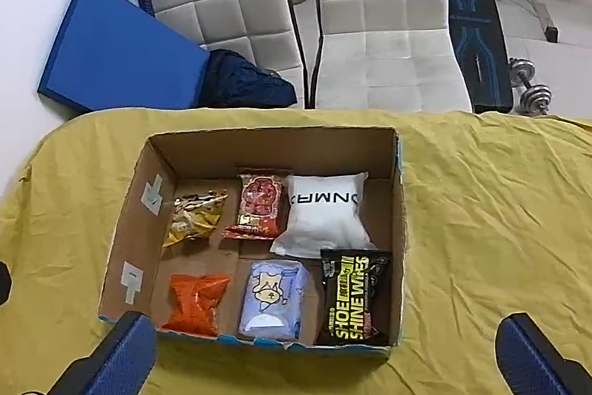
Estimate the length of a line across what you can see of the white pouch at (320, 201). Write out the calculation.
Physical span ~ 8.8 cm
Edges: (319, 176), (322, 249)
Span in the image = sqrt((322 - 319)**2 + (249 - 176)**2) = 73 px
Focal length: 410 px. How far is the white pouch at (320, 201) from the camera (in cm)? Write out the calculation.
Distance from the camera = focal length * physical span / span in the image = 410 * 8.8 / 73 = 49.4 cm
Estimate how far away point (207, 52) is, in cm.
102.5
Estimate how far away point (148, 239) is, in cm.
50.7
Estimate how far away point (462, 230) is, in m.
0.505
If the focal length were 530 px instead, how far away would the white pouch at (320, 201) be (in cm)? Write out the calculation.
Distance from the camera = focal length * physical span / span in the image = 530 * 8.8 / 73 = 63.9 cm
